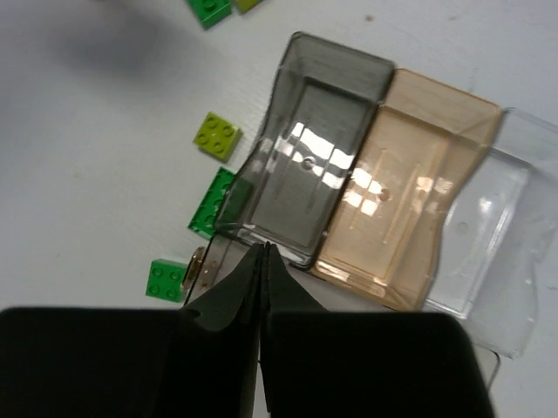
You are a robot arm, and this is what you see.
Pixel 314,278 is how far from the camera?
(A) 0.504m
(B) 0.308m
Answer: (B)
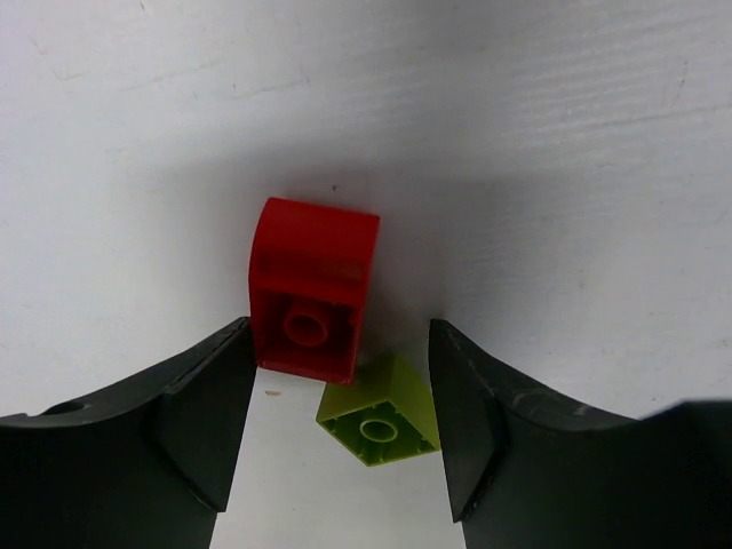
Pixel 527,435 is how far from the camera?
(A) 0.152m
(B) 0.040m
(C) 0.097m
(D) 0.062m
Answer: (D)
